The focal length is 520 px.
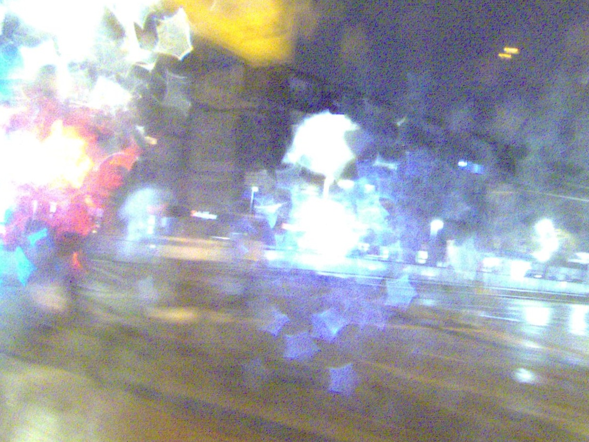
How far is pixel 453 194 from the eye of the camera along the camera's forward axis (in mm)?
65312

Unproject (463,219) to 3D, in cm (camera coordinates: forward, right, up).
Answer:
(6684, 2212, 19)

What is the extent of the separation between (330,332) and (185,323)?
1784 mm

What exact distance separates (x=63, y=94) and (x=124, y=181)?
37356mm

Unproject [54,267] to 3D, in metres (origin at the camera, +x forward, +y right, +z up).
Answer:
(6.64, -2.93, -0.56)

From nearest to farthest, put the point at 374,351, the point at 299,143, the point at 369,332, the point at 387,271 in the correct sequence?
the point at 374,351 → the point at 369,332 → the point at 387,271 → the point at 299,143

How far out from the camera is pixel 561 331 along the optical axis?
14.7 m

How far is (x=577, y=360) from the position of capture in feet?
27.9

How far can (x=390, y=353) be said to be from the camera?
6.75 meters

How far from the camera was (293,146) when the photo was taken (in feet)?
146

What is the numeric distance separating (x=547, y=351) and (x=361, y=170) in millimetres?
48851

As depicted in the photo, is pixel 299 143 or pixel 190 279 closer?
pixel 190 279

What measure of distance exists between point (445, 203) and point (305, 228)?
2126 centimetres

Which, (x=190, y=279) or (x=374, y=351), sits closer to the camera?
(x=190, y=279)

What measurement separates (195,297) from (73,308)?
222 centimetres

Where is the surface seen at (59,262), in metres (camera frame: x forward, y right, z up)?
(6.65, -2.87, -0.50)

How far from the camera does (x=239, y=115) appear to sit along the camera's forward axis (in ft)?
19.1

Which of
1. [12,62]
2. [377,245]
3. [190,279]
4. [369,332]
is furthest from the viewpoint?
[377,245]

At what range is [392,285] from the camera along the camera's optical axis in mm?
26149

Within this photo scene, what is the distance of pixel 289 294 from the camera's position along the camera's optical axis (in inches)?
190

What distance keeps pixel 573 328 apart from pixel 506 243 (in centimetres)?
4817

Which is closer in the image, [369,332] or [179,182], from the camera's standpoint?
[369,332]

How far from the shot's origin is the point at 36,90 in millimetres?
7281
